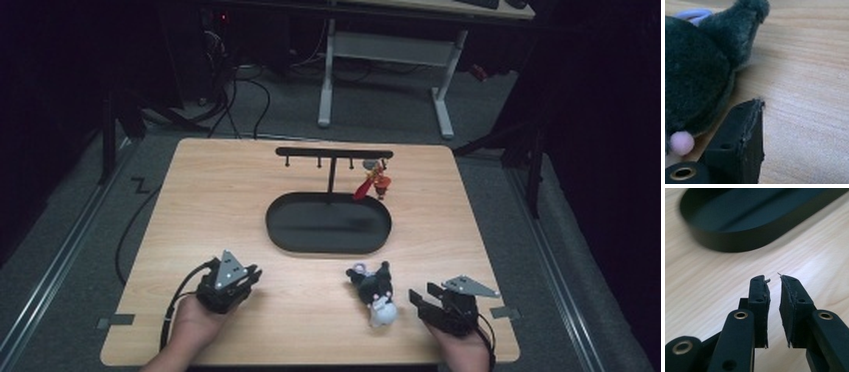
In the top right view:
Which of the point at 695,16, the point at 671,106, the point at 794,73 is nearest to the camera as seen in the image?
the point at 671,106

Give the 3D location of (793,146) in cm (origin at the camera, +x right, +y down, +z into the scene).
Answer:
(1.7, 2.6, 13.5)

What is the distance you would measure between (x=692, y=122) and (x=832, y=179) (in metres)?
0.07

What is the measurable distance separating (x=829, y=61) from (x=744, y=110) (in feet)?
0.27

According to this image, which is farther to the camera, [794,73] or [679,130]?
[794,73]

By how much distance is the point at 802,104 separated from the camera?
0.15m

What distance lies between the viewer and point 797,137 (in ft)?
0.45

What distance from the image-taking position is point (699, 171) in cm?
7.0

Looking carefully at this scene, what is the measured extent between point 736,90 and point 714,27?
0.04m

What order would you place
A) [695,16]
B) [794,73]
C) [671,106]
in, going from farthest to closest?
[695,16]
[794,73]
[671,106]

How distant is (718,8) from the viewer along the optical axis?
8.37 inches

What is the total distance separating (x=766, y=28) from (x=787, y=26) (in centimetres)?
1.4

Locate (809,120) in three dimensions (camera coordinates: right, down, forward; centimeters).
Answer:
(2.6, 1.4, 14.2)

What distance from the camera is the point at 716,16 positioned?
152 mm

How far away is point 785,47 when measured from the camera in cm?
17.5

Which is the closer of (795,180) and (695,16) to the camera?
(795,180)

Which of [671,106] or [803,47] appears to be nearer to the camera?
[671,106]

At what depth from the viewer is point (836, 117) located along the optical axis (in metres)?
0.14

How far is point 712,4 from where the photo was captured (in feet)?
0.71

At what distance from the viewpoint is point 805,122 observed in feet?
0.46

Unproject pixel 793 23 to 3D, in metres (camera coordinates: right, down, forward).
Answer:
(0.023, -0.043, 0.186)

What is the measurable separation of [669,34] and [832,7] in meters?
0.10

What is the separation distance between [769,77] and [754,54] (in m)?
0.02
